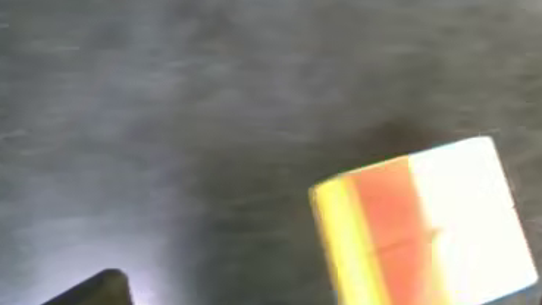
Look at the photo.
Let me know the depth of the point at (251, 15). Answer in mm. roughly 208 millimetres
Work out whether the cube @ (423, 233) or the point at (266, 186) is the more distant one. the point at (266, 186)
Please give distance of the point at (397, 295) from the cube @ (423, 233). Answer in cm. roughly 2.1 centimetres
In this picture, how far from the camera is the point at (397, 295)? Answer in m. roughly 0.143 metres
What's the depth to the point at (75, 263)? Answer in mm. roughly 185 millimetres
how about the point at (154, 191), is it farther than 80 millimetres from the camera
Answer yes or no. yes
